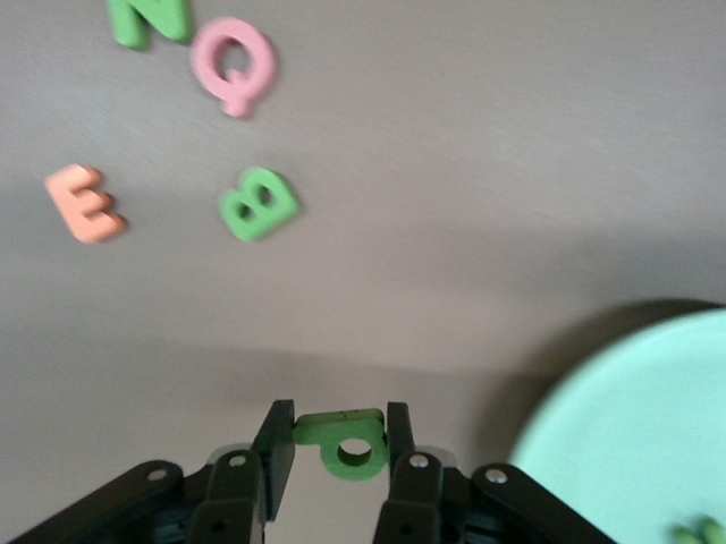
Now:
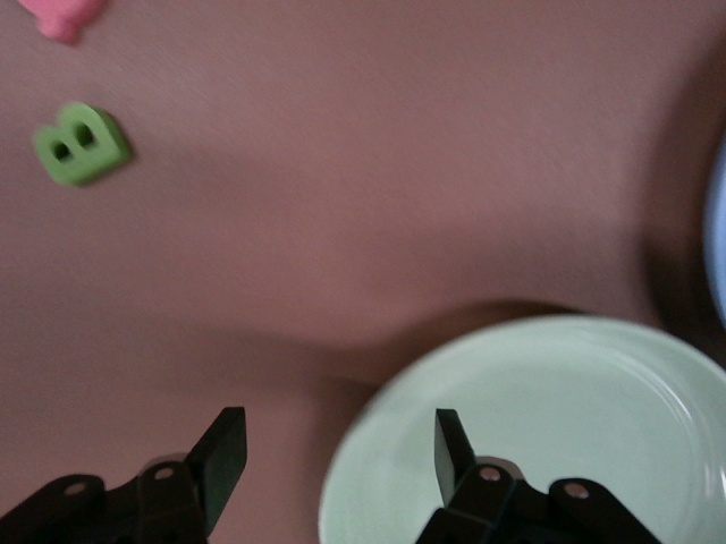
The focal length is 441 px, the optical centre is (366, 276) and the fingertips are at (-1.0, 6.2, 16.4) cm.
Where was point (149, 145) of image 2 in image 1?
[317, 198]
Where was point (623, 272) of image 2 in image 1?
out of view
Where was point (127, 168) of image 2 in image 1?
[299, 220]
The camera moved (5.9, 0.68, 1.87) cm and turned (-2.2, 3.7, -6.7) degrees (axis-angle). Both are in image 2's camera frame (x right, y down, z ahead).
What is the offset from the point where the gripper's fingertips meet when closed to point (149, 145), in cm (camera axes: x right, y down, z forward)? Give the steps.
In image 1: (317, 198)
Lens distortion: small
With the camera's turn undone = (317, 198) rotated by (2.2, -3.7, 6.7) degrees = (298, 173)
Disparity in x = 298 - 149 = 149 px
Pixels from centre = 298 - 366 = -68 px
Depth = (focal length * move right - pixels from centre * move ahead) / disparity = (441 * 5.9 - (-68) * 1.87) / 149 = (2601.9 - (-127.16)) / 149 = 2729.06 / 149 = 18.3 cm
Right of the camera = (x - centre x) * depth / focal length = (149 - 366) * 18.3 / 441 = -9.0 cm
Down from the camera = (y - centre y) * depth / focal length = (145 - 276) * 18.3 / 441 = -5.4 cm
Offset = (right, down, depth) - fingertips = (-9.0, -5.4, 18.3) - (-1.0, 6.2, 16.4) = (-8.0, -11.6, 1.9) cm
Would the fingertips close on that exact spot? no
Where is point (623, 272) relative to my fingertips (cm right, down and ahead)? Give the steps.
In image 1: out of view, so can't triangulate
Estimated depth ≈ 19.2 cm
Right of the camera = (x - centre x) * depth / focal length = (623 - 366) * 19.2 / 441 = 11.2 cm
Down from the camera = (y - centre y) * depth / focal length = (272 - 276) * 19.2 / 441 = -0.2 cm
Offset = (right, down, depth) - fingertips = (11.2, -0.2, 19.2) - (-1.0, 6.2, 16.4) = (12.2, -6.4, 2.8) cm
Would the fingertips close on that exact spot? no
